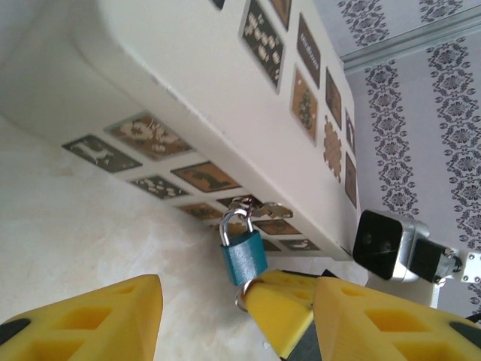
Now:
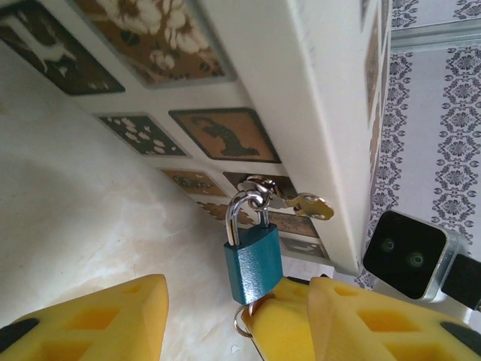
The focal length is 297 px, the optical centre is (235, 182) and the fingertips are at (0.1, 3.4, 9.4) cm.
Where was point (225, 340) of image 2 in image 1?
[254, 336]
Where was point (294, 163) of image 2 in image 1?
[248, 184]
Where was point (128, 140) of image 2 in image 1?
[151, 192]
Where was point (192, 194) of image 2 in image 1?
[204, 220]
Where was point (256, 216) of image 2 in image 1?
[245, 225]
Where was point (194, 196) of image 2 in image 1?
[206, 221]
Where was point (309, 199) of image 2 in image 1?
[271, 205]
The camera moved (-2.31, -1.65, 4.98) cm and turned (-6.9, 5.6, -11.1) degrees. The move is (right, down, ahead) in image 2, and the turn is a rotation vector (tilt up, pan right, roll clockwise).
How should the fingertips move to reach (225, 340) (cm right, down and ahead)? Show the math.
Same point in image 1: (254, 336)
Lens distortion: small
Corrected for the turn = (254, 336) rotated by (6.9, -5.6, 11.1) degrees = (200, 292)
Disparity in y = 292 − 340 = -48 px
Pixels from centre = 292 − 182 = 110 px
Depth = (focal length × move down − pixels from centre × move ahead) / disparity = (297 × (-1.65) − 110 × 4.98) / (-48) = (-490.05 − 547.8) / (-48) = -1037.85 / (-48) = 21.6 cm
Right of the camera = (x − centre x) × depth / focal length = (225 − 235) × 21.6 / 297 = -0.7 cm
Down from the camera = (y − centre y) × depth / focal length = (340 − 182) × 21.6 / 297 = 11.5 cm
From the fingertips = (right, down, depth) − fingertips = (-0.7, 11.5, 21.6) − (0.1, 3.4, 9.4) = (-0.8, 8.1, 12.2) cm
Between the fingers? no
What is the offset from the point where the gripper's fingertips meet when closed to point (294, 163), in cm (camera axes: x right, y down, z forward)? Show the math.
Same point in image 1: (248, 184)
Lens distortion: small
Corrected for the turn = (248, 184) rotated by (6.9, -5.6, 11.1) degrees = (222, 148)
Disparity in x = 222 − 294 = -72 px
Pixels from centre = 222 − 235 = -13 px
Depth = (focal length × move right − pixels from centre × move ahead) / disparity = (297 × (-2.31) − (-13) × 4.98) / (-72) = (-686.07 − (-64.74)) / (-72) = -621.33 / (-72) = 8.6 cm
Right of the camera = (x − centre x) × depth / focal length = (294 − 235) × 8.6 / 297 = 1.7 cm
Down from the camera = (y − centre y) × depth / focal length = (163 − 182) × 8.6 / 297 = -0.6 cm
From the fingertips = (right, down, depth) − fingertips = (1.7, -0.6, 8.6) − (0.1, 3.4, 9.4) = (1.6, -4.0, -0.8) cm
Between the fingers? no
